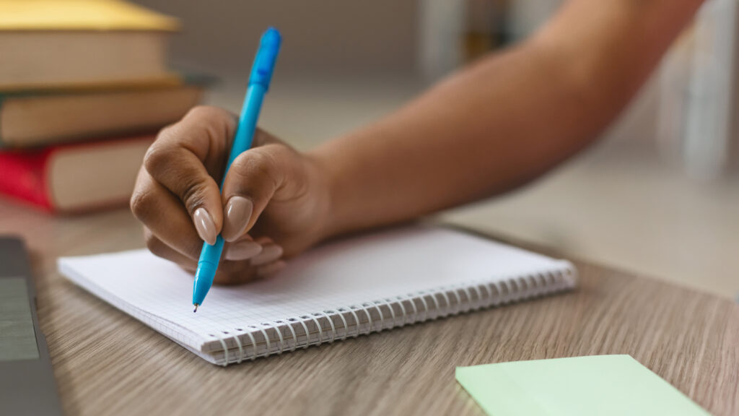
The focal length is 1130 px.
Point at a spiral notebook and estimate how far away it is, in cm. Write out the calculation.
Pixel: (325, 289)
Edge pixels: (69, 278), (572, 271)
Apparent size = √((572 − 69)² + (278 − 271)²) = 503 px
Actual size ≈ 22.5 cm
Distance from the camera = focal length × actual size ÷ apparent size = 1130 × 22.5 ÷ 503 = 50.5 cm
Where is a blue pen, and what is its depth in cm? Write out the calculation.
Pixel: (241, 147)
Edge pixels: (196, 309), (272, 27)
Apparent size = √((272 − 196)² + (309 − 27)²) = 292 px
Actual size ≈ 13.6 cm
Distance from the camera = focal length × actual size ÷ apparent size = 1130 × 13.6 ÷ 292 = 52.6 cm
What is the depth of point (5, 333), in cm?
45.2
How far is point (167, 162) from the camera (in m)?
0.480
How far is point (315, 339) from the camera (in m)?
0.456
